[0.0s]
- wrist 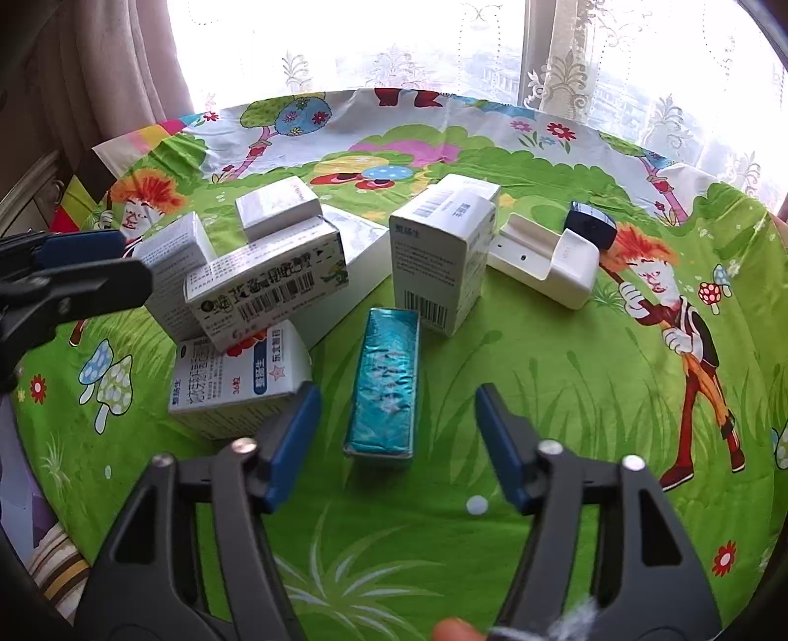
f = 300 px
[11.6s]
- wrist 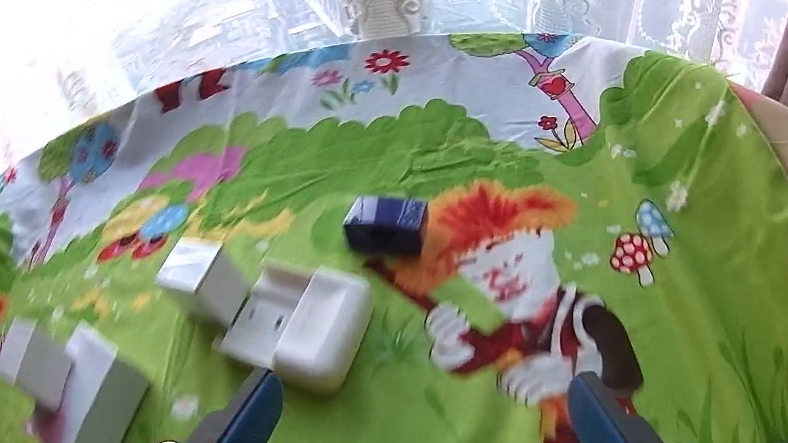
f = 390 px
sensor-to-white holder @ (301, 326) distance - 187 mm.
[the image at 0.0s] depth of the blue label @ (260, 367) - 119 mm.
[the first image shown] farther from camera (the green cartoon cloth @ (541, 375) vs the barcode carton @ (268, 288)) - The green cartoon cloth.
